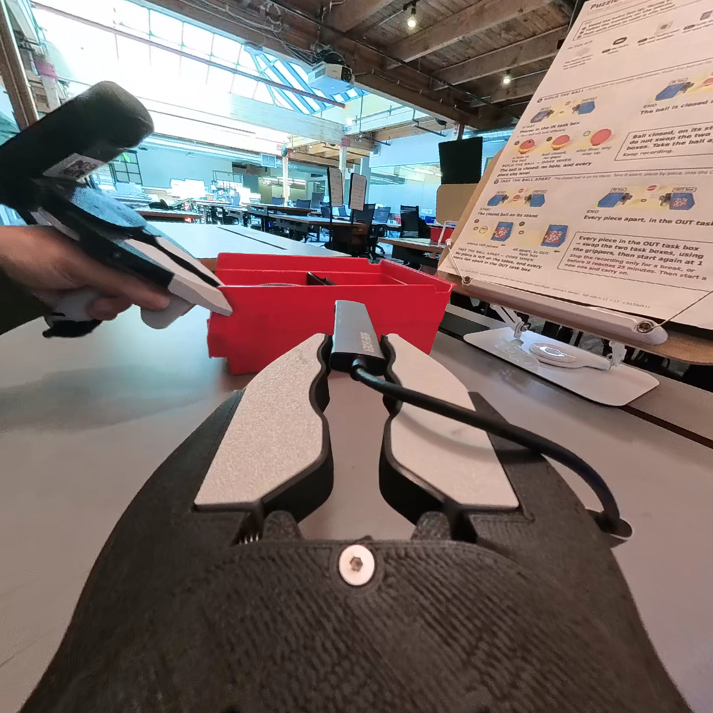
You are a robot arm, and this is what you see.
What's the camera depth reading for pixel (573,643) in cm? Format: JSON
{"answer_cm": 4.2}

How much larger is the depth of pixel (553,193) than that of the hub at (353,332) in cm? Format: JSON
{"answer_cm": 23.4}

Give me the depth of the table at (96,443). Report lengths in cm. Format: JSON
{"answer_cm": 22.7}

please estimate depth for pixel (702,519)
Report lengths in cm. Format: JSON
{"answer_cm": 21.3}

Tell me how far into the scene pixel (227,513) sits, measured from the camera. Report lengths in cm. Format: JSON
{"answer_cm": 6.1}

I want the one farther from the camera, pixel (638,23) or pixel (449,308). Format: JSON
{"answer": "pixel (449,308)"}

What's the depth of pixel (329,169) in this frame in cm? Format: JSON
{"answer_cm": 266.4}

